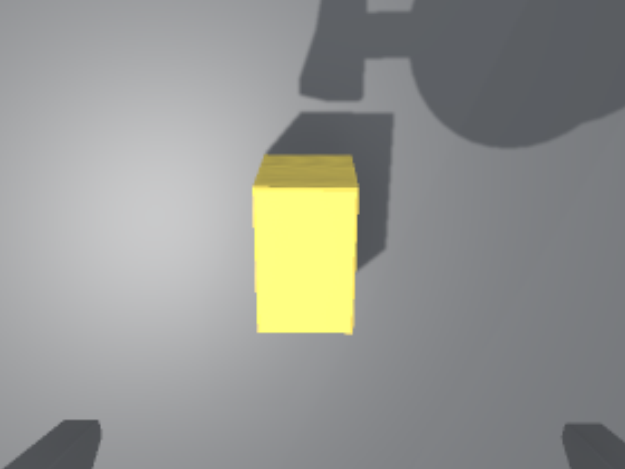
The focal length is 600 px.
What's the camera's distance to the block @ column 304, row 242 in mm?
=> about 191 mm
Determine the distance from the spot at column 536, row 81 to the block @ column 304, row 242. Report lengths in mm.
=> about 103 mm
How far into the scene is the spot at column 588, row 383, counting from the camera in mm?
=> about 260 mm
